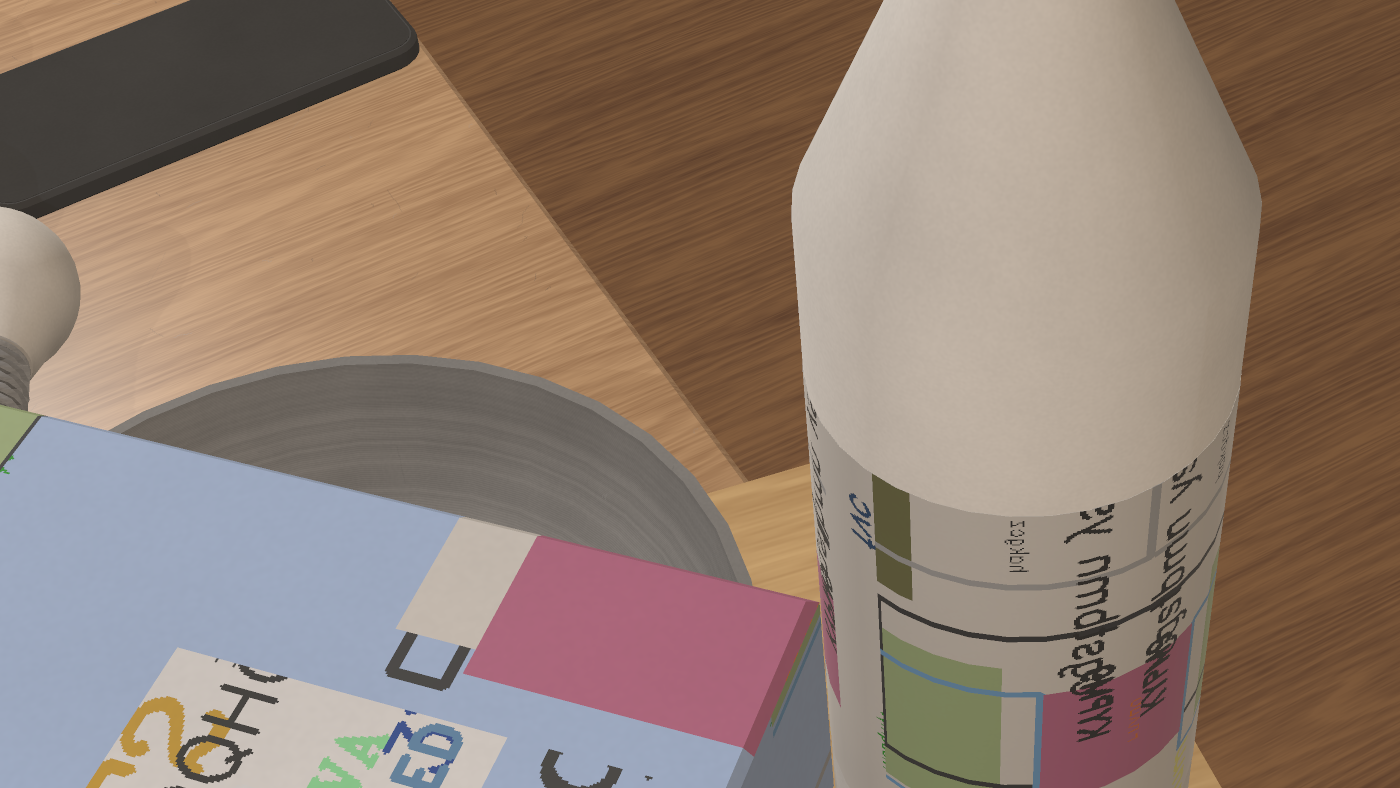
Query: Which has the larger depth value, the spot at (x=95, y=68) or the spot at (x=1383, y=181)? Reply in plain English.
Result: The spot at (x=1383, y=181) is further away.
Query: What's the camera's distance to the spot at (x=1342, y=703)? Reply in plain English.
Result: Maybe 151.6 cm.
Query: Which has more distance from the camera: the spot at (x=442, y=498) or the spot at (x=381, y=87)? Reply in plain English.
Result: The spot at (x=381, y=87) is the farther one.
Query: Would you say the spot at (x=534, y=487) sits under 100 cm away from the camera? True or false?
Result: True
Query: How long would a straight line from the spot at (x=381, y=87) to the spot at (x=1342, y=703) be? Reply in plain English.
Result: 102.5 cm or so.
Query: How far away from the viewer does the spot at (x=990, y=568) sit? Reply in plain English.
Result: About 37.1 cm.
